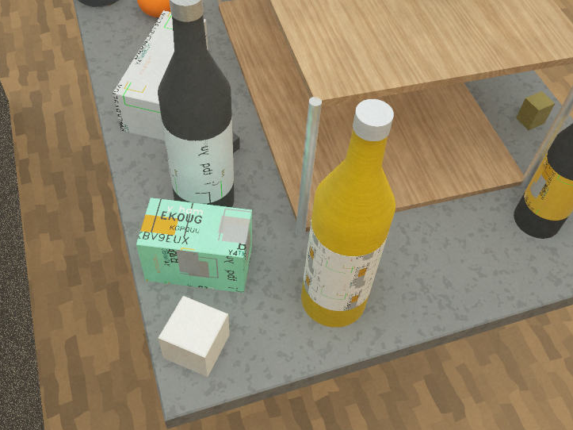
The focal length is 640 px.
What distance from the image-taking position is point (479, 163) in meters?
0.863

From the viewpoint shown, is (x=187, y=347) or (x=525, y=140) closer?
(x=187, y=347)

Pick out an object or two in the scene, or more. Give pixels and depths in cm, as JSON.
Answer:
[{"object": "bottle", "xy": [349, 223], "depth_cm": 56.4}, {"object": "block", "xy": [535, 110], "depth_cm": 89.0}]

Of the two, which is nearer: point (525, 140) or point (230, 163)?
point (230, 163)

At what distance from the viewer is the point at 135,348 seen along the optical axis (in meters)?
1.635

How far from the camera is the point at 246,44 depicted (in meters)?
0.984

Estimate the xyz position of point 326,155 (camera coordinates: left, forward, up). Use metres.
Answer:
(-0.055, 0.858, 0.080)

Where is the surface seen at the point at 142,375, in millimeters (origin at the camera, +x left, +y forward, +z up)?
(360, 1594, -400)

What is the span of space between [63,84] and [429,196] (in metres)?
1.709

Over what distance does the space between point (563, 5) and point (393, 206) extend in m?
2.422

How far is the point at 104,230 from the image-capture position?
1843 mm

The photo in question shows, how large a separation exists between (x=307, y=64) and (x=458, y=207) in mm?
311

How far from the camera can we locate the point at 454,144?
88.1 cm

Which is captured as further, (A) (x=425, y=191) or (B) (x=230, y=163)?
(A) (x=425, y=191)

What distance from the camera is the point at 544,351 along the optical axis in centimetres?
168.2

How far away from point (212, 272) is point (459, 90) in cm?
48.4

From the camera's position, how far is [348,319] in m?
0.708

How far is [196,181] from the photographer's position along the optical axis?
728 mm
